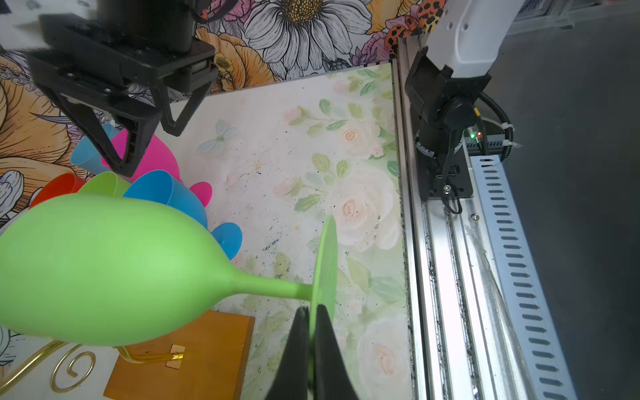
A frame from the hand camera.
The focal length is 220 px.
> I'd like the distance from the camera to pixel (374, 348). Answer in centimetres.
28.3 centimetres
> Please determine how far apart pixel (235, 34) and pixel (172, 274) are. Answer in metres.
0.668 metres
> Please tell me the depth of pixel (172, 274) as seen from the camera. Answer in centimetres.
9.3 centimetres
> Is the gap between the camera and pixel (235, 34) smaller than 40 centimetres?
no
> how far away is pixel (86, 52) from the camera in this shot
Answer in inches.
5.4 inches
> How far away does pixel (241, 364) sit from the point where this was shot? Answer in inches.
11.8 inches
